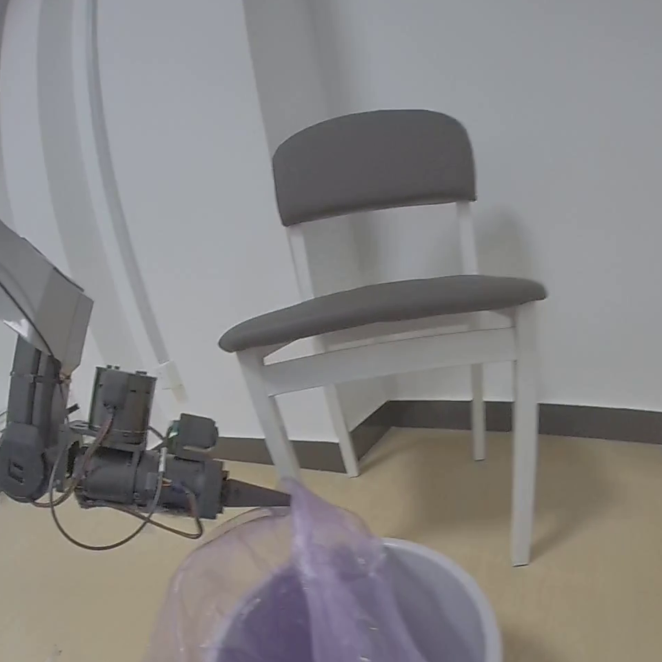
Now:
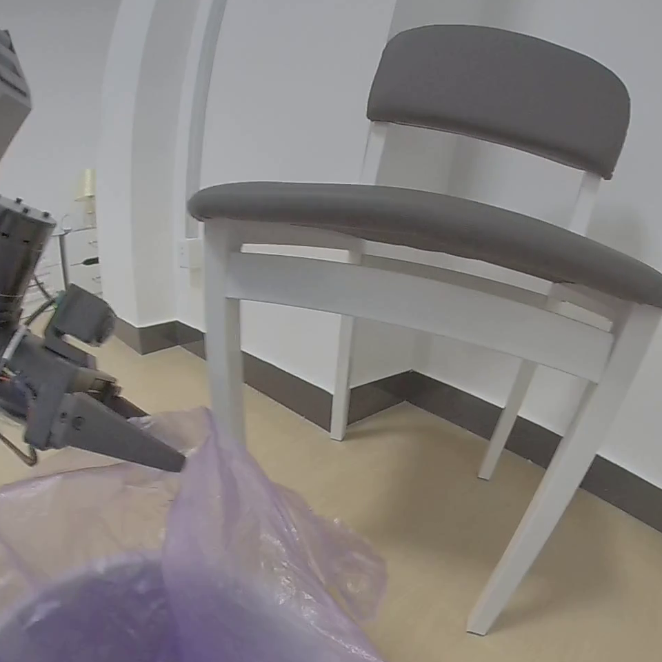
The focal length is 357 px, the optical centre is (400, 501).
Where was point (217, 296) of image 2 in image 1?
[262, 397]
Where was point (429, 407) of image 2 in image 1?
[413, 424]
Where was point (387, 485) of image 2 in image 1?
[410, 494]
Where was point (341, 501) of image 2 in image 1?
[381, 518]
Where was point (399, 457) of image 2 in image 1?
[409, 469]
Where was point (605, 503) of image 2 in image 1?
[583, 439]
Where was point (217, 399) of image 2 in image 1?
[283, 465]
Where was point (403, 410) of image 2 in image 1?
[394, 434]
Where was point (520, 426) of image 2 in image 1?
[489, 408]
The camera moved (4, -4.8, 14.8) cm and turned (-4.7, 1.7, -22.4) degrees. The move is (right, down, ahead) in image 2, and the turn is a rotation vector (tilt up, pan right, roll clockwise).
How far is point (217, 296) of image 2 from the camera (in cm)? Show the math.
In image 1: (262, 397)
Lens distortion: too large to triangulate
Depth ≈ 26.2 cm
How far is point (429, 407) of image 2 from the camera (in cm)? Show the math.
In image 1: (413, 424)
Lens distortion: small
Without the rotation = (413, 424) rotated by (4.7, -1.7, 22.4) degrees = (437, 403)
Disparity in x = 437 - 429 = 8 px, too small to triangulate
Depth ≈ 93.3 cm
